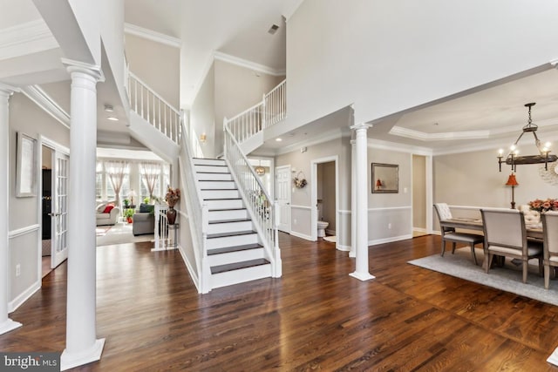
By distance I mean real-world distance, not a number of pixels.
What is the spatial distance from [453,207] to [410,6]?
5567mm

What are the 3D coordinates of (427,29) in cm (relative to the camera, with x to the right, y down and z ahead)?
(168, -178, 268)

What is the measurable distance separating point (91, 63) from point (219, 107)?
5.16m

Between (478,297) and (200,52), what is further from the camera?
(200,52)

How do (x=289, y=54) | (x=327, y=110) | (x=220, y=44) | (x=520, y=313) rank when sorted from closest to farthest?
(x=520, y=313)
(x=327, y=110)
(x=289, y=54)
(x=220, y=44)

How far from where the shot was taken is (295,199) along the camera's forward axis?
6.66 m

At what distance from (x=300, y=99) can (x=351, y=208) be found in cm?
255

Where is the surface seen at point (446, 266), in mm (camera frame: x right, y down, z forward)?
(2840, 1357, 4004)

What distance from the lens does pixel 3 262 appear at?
88.4 inches

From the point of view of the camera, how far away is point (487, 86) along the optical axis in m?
2.27

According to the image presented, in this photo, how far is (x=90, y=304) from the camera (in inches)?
74.4

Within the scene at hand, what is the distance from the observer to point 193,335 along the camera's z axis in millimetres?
2154

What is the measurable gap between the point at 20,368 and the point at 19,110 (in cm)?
272

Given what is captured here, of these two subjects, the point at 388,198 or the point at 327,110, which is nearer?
the point at 327,110

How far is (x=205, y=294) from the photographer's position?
299 cm

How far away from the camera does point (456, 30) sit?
243 centimetres

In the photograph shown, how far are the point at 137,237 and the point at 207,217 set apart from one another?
4.67 metres

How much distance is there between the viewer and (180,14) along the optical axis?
5.34 m

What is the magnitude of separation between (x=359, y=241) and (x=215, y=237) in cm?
225

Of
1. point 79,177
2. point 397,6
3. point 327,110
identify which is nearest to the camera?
point 79,177

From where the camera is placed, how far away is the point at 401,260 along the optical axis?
436cm

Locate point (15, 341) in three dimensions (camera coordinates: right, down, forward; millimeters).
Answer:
(-2308, 1358, 2070)
